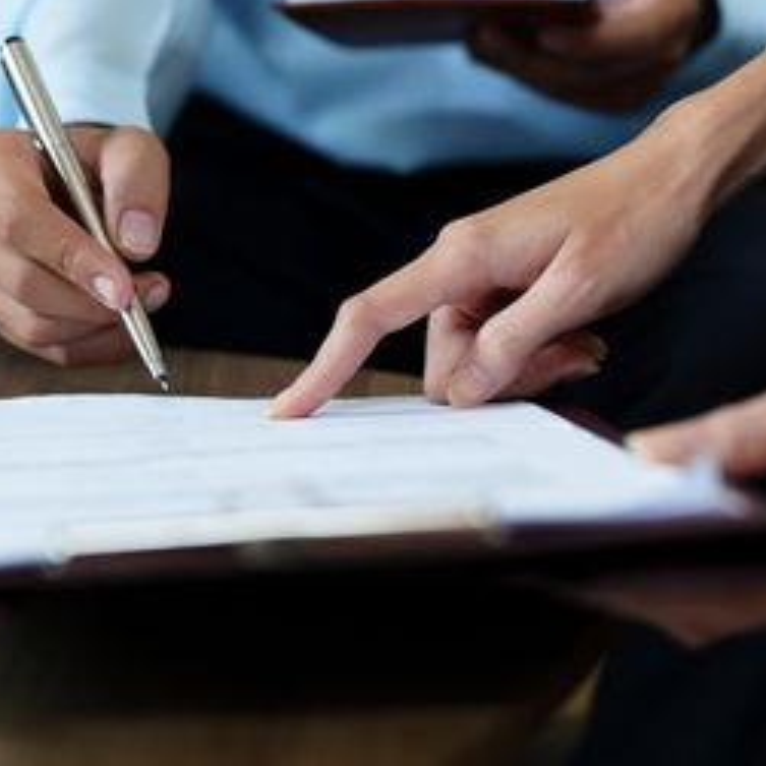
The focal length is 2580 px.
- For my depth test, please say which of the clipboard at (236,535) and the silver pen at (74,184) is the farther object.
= silver pen
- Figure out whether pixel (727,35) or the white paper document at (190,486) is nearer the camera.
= white paper document at (190,486)
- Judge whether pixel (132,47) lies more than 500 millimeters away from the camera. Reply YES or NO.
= YES
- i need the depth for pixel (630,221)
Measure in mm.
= 718
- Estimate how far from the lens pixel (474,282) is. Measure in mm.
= 714
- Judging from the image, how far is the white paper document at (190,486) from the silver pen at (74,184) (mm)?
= 250
